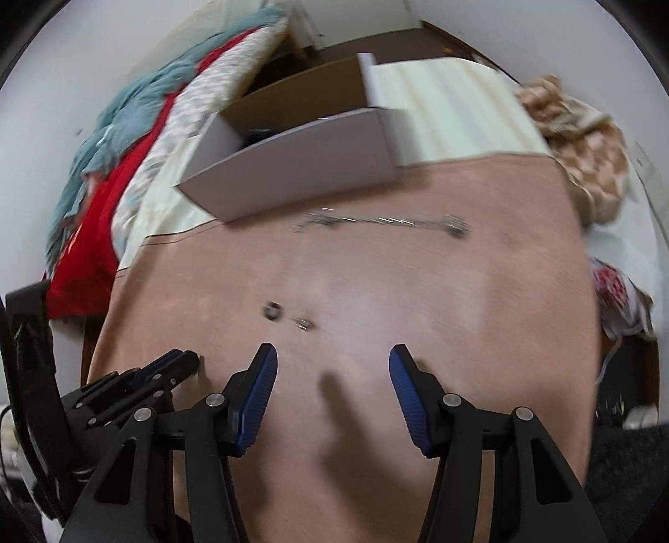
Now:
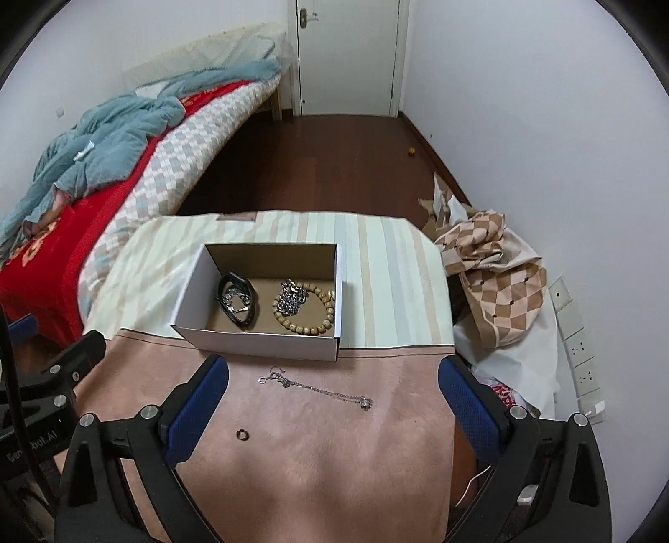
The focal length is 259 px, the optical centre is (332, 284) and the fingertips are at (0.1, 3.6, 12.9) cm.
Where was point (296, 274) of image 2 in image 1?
[329, 112]
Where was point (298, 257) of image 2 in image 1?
[323, 89]
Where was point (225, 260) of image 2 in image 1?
[246, 123]
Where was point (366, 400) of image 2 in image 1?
[456, 221]
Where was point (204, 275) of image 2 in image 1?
[222, 140]
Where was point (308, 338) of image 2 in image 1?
[334, 120]
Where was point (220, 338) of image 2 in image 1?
[237, 176]
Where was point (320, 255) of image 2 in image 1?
[346, 79]
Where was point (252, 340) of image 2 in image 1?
[272, 163]
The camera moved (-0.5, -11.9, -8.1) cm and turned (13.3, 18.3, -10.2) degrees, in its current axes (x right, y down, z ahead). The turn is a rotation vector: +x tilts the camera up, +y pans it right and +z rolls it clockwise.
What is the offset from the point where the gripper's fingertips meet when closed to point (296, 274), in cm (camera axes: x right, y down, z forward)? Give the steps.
Same point in image 1: (329, 112)
Lens distortion: too large to triangulate
Depth by eye ≈ 34.3 cm
Right of the camera = (x − centre x) × depth ÷ focal length = (296 − 332) × 34.3 ÷ 259 = -4.8 cm
Down from the camera = (y − centre y) × depth ÷ focal length = (274 − 284) × 34.3 ÷ 259 = -1.3 cm
From the fingertips = (right, down, depth) − fingertips = (-4.8, -1.3, 34.3) − (0.1, 3.6, 12.9) = (-4.9, -4.9, 21.4) cm
Is that point where the fingertips would close? no
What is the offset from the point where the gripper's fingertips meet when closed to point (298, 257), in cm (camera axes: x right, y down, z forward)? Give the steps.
Same point in image 1: (323, 89)
Lens distortion: too large to triangulate
Depth by eye ≈ 31.8 cm
Right of the camera = (x − centre x) × depth ÷ focal length = (298 − 332) × 31.8 ÷ 259 = -4.2 cm
Down from the camera = (y − centre y) × depth ÷ focal length = (257 − 284) × 31.8 ÷ 259 = -3.3 cm
From the fingertips = (right, down, depth) − fingertips = (-4.2, -3.3, 31.8) − (0.1, 3.6, 12.9) = (-4.3, -6.9, 18.9) cm
Is that point where the fingertips would close? no
